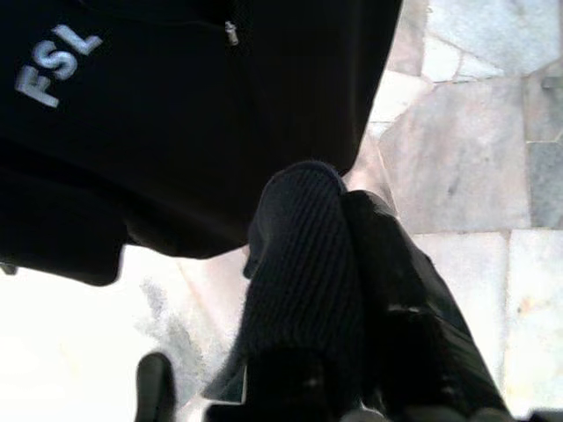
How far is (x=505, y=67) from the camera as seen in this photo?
751mm

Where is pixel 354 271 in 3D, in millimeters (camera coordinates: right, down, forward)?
(13, 11, 63)

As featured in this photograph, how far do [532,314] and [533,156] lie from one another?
0.306 m

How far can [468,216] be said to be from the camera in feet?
2.242

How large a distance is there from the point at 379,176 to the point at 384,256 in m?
0.683

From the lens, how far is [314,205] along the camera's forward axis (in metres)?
0.072

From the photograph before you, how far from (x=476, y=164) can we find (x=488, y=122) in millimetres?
98

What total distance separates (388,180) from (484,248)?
0.719 ft

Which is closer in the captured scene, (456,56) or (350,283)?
(350,283)

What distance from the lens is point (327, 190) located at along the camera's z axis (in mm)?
76

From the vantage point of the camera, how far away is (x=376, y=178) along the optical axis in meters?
0.717

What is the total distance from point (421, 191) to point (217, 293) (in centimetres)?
44.9

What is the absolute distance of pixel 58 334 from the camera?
678mm

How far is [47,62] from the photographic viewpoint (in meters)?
0.210

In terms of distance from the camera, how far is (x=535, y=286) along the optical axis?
2.125ft

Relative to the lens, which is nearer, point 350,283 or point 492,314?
point 350,283

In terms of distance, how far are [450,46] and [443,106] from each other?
0.147 meters

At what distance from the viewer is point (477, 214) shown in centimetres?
68.3

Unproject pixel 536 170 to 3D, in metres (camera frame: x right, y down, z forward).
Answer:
(0.502, -0.071, 0.692)

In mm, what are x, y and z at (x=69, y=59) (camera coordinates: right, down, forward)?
(-127, -89, 211)
